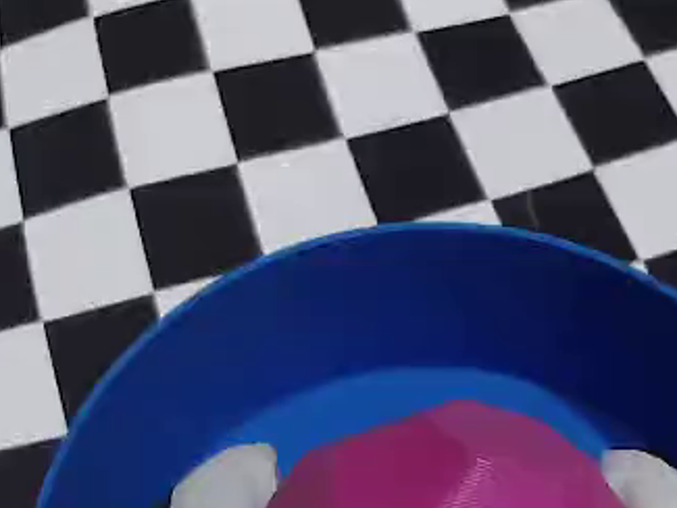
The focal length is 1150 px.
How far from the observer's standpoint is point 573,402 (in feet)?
0.577

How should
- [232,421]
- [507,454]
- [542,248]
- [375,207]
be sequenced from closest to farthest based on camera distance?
[507,454] < [542,248] < [232,421] < [375,207]

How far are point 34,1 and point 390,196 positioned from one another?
87 mm

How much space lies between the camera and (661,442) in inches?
6.41

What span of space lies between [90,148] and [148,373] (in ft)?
0.226

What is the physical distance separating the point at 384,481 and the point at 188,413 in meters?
0.082

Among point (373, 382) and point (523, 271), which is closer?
point (523, 271)

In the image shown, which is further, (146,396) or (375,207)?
(375,207)

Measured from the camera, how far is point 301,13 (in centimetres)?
21.8

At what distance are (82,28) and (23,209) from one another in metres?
0.041

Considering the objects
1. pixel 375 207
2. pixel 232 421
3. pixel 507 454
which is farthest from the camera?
pixel 375 207

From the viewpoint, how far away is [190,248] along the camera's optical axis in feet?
0.635

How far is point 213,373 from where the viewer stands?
0.160m

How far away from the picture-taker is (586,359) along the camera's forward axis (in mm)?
164

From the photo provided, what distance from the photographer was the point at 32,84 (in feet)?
0.689

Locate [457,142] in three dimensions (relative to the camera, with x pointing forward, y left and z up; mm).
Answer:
(205, -21, 20)

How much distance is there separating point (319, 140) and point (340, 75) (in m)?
0.015

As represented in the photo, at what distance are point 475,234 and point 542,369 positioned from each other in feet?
0.117

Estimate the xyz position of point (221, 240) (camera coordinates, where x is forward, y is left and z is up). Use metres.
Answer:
(0.195, 0.020, 0.002)

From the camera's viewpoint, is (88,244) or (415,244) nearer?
(415,244)

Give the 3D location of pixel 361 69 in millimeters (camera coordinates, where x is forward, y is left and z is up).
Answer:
(212, -4, 34)

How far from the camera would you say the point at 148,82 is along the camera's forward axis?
21.0 centimetres

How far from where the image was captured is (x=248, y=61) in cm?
21.2
